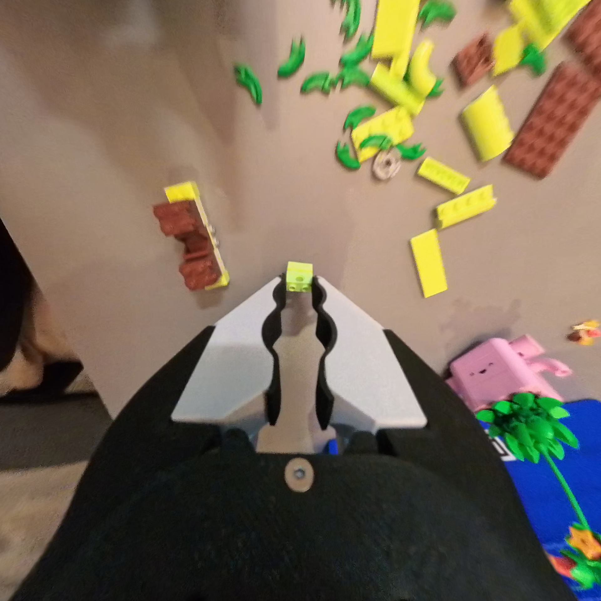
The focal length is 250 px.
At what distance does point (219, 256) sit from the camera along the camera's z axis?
0.169 metres

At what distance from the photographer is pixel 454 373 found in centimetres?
21.1

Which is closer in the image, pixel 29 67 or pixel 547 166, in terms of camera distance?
pixel 29 67

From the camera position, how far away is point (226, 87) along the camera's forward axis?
0.447 ft

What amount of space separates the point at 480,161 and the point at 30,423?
0.445m

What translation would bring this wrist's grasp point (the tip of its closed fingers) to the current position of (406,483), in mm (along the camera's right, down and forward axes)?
(20, 50, -104)

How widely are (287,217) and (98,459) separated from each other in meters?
0.147

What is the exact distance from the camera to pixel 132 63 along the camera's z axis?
0.427 ft

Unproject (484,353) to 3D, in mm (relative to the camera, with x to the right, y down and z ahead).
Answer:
(143, 42, 196)

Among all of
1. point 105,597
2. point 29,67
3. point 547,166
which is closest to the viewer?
point 105,597

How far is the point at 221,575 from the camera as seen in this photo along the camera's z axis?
0.038 meters

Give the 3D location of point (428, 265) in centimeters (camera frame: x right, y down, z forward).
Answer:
(9.2, -2.5, 18.1)

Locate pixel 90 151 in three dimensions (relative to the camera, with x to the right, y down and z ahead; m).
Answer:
(-0.121, -0.086, 0.146)

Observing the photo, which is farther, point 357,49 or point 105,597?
point 357,49

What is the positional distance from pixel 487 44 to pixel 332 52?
0.079 metres

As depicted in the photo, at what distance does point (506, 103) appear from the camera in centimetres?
14.4

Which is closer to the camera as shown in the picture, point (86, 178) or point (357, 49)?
point (357, 49)

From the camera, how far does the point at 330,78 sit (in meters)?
0.133

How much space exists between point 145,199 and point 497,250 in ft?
0.792

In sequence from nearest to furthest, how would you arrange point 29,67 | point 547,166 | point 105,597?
point 105,597 → point 29,67 → point 547,166

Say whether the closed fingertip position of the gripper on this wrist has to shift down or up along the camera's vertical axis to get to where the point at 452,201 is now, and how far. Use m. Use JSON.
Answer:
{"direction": "up", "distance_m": 0.048}

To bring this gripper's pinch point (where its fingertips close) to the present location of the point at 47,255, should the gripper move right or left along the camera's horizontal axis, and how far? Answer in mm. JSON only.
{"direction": "left", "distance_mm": 170}

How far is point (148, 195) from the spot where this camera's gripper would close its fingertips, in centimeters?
10.7

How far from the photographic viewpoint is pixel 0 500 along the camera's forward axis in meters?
1.304

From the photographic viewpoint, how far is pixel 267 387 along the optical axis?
0.071 m

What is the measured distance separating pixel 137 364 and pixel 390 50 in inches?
10.48

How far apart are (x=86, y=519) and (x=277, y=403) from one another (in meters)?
0.045
